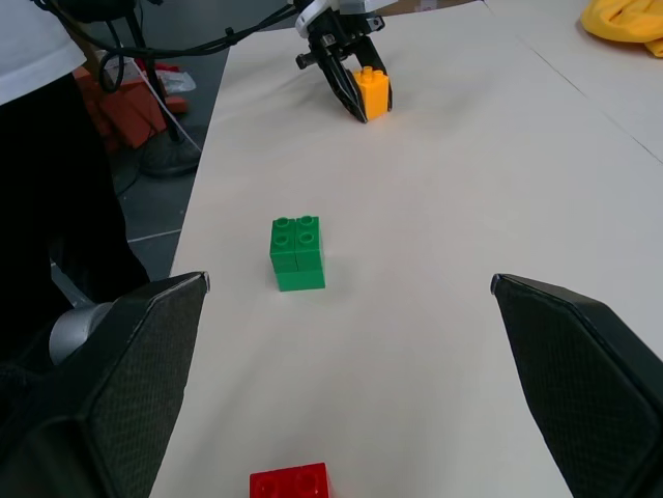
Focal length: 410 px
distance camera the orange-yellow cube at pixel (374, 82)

About 0.396 m.

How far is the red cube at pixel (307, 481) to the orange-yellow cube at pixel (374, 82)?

About 0.351 m.

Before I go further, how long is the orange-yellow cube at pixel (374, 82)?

About 0.047 m.

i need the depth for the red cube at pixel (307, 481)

About 0.158 m.

